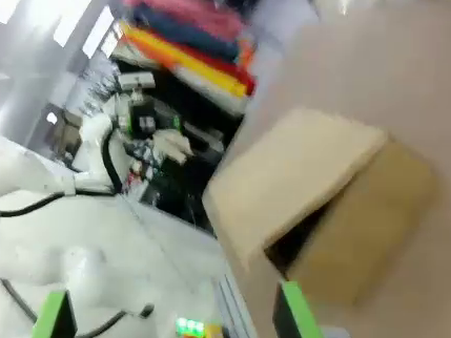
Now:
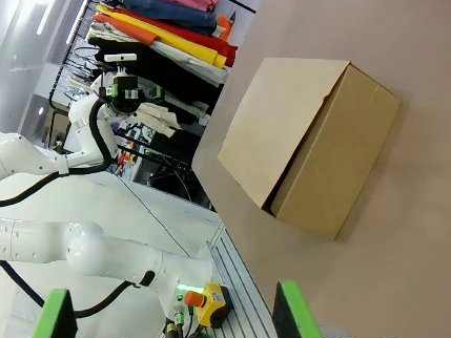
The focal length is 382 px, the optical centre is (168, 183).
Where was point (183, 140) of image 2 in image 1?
[194, 165]
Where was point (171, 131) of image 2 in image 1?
[183, 156]
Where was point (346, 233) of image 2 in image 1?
[360, 300]
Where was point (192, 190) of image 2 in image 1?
[199, 215]
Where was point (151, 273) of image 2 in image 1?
[151, 305]
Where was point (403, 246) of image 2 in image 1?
[417, 322]
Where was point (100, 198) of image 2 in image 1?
[105, 219]
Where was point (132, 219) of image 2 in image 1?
[136, 243]
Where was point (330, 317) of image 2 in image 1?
out of view
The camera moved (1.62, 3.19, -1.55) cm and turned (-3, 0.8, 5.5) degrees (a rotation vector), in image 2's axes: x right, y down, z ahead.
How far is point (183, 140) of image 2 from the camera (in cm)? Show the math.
In image 1: (194, 165)
Lens distortion: small
Corrected for the turn = (194, 165) rotated by (3, -0.8, -5.5) degrees = (186, 143)
Parallax in x = 186 - 183 = 3 px, too small to triangulate
Depth ≈ 264.3 cm
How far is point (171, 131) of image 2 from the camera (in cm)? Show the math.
In image 1: (183, 156)
Lens distortion: small
Corrected for the turn = (183, 156) rotated by (3, -0.8, -5.5) degrees = (174, 135)
Parallax in y = 135 - 131 = 4 px, too small to triangulate
Depth ≈ 213.2 cm
